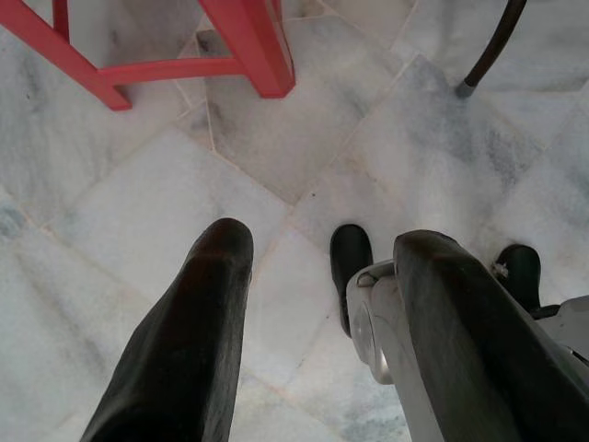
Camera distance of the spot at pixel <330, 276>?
About 25.1 inches

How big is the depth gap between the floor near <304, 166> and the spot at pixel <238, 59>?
About 5.6 inches

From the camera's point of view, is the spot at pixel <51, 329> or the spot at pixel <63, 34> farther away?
The spot at pixel <51, 329>

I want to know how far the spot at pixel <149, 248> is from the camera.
About 25.7 inches

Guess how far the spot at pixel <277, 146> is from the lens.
About 25.0 inches

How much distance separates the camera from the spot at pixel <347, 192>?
About 24.9 inches

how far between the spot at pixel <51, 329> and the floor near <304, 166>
About 21.2 inches

